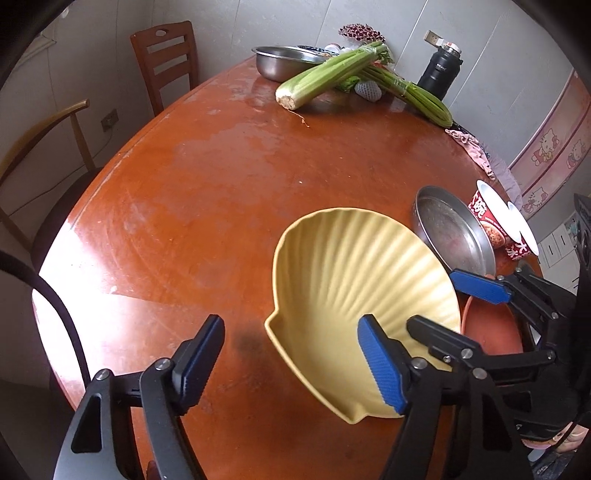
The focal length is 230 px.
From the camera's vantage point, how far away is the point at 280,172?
8.23 inches

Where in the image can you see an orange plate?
(491,329)

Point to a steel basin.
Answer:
(284,61)

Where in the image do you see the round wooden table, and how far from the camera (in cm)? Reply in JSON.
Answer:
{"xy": [207, 185], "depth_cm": 18.3}

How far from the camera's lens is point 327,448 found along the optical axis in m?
0.103

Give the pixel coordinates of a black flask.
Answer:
[441,70]

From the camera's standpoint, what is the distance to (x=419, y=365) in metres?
0.071

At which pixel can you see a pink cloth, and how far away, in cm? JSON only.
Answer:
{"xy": [473, 144], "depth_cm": 43.5}

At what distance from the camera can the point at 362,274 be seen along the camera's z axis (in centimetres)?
16.3

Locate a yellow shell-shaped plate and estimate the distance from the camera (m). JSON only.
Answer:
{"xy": [355, 281], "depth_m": 0.160}

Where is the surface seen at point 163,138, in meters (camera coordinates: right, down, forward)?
(-0.153, -0.140, 0.207)

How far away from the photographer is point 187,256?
0.484ft

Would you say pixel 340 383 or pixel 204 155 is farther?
pixel 204 155

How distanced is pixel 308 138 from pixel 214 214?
0.537 feet

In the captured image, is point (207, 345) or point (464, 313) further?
point (464, 313)

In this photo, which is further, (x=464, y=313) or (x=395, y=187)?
(x=395, y=187)

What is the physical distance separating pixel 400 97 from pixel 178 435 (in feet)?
2.195

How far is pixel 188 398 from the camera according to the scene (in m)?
0.062

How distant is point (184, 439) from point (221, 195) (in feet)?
0.573

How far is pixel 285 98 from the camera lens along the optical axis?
266 mm

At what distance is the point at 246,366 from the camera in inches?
4.79

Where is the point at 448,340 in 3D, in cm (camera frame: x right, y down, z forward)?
(8.8, 4.7, 10.1)

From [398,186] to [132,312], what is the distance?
294 mm
